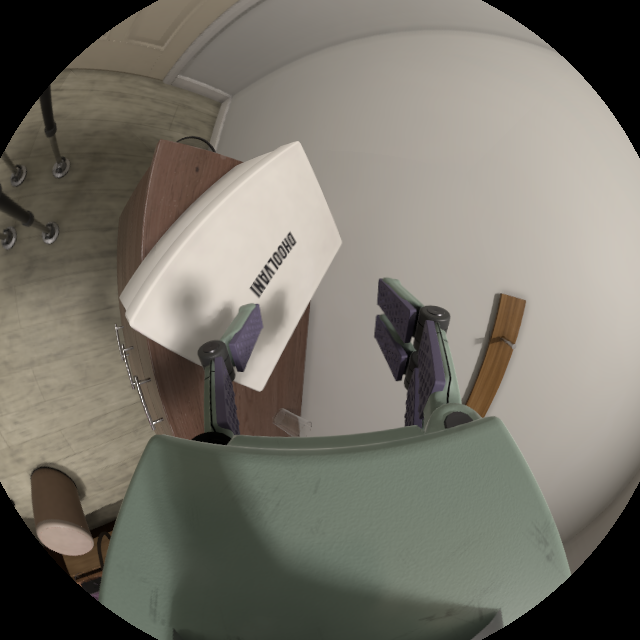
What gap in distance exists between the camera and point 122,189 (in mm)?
576

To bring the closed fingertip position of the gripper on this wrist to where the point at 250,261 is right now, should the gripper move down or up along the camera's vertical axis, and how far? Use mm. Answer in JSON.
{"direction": "up", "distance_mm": 73}

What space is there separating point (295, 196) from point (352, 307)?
374 mm

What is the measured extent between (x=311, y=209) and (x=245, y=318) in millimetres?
270

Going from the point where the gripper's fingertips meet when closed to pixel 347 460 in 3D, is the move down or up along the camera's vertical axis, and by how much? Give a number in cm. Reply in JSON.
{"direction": "down", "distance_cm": 2.3}

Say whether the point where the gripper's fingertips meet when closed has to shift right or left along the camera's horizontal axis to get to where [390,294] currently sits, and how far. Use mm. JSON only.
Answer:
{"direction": "right", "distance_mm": 39}

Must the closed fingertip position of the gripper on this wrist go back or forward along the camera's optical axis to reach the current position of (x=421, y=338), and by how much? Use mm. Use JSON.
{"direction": "back", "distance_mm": 41}

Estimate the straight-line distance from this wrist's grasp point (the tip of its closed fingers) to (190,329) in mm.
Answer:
154

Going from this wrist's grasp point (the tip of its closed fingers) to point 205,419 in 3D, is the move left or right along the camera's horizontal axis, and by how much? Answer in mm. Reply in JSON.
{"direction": "left", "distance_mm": 39}

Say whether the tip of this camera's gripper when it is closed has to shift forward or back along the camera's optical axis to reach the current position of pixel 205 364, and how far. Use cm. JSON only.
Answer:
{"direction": "back", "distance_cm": 4.2}

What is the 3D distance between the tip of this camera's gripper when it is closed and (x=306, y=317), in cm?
54.2

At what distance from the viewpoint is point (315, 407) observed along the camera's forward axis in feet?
2.45

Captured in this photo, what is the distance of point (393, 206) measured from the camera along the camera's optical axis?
1.577 feet

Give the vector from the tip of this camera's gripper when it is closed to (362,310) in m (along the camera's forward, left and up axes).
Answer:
(0.455, -0.117, 0.027)

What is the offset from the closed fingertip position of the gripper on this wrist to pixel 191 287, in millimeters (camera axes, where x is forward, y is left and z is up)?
(61, 130, 34)

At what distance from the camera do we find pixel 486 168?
12.64 inches

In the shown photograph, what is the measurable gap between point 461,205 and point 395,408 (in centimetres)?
58.0

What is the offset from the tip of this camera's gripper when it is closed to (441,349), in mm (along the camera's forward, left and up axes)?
(-66, -41, -9)

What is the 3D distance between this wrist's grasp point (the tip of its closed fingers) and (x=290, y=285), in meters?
0.21

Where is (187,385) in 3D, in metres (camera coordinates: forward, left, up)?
(0.362, 0.265, -0.131)
